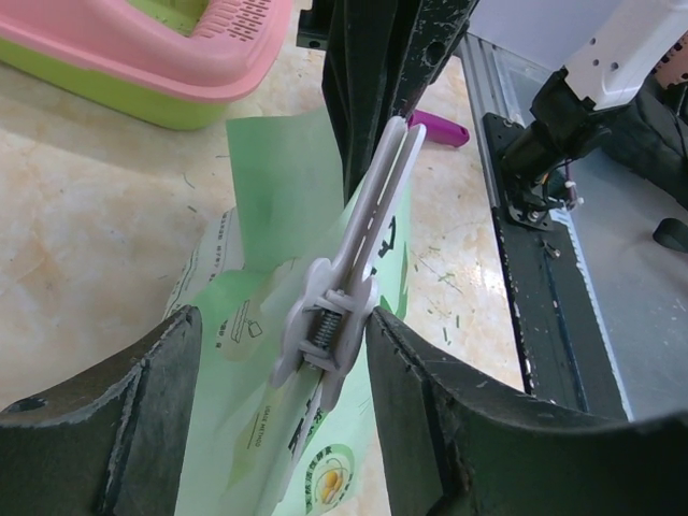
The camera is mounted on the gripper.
So if I just push forward from here, do I pass within 8.7mm of the white clip at pixel x=346, y=291?
No.
What's the along-axis gap between the gripper tips and the white clip at pixel x=346, y=291?
8mm.
